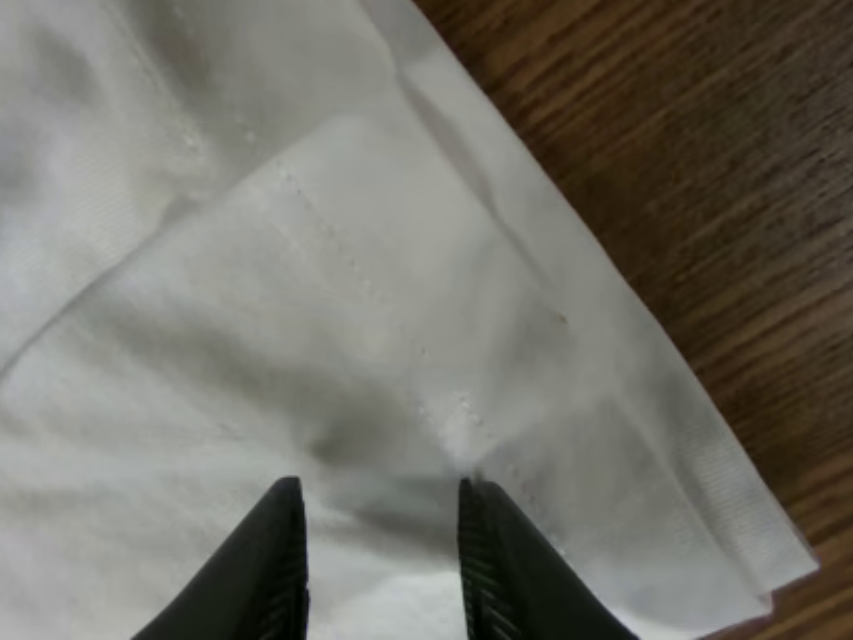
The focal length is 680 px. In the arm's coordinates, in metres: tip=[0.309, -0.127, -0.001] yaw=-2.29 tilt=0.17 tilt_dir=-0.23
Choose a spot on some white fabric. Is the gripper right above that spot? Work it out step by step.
White fabric: pixel (169, 253)
Going straight down, the gripper lands at: (402, 473)
Offset right in the picture ≈ -0.034 m
Offset up in the picture ≈ 0.034 m
Picture right, in the arm's axes = (cos(yaw), sin(yaw)) = (cos(-2.29), sin(-2.29)) = (-0.659, -0.752)
Picture up, in the arm's axes = (-sin(yaw), cos(yaw)) = (0.752, -0.659)
Move = offset right * picture right + offset up * picture up = -0.034 * (-0.659, -0.752) + 0.034 * (0.752, -0.659) = (0.048, 0.003) m
New position = tip + move = (0.309, -0.127) + (0.048, 0.003) = (0.357, -0.124) m
Distance to move = sqrt(0.048^2 + 0.003^2) = 0.048 m
Lined up (within 0.02 m)? 0.048 >= 0.02, so no
